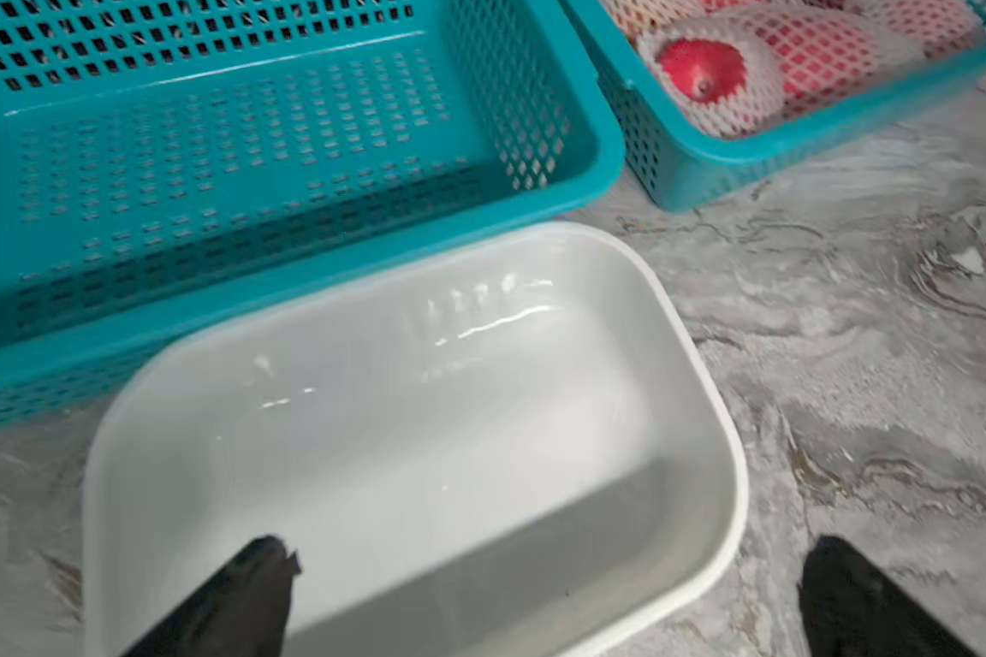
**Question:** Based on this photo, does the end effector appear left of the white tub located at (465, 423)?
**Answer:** no

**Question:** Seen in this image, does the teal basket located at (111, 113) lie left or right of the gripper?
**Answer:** left

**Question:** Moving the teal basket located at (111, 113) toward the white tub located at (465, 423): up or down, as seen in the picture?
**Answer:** down

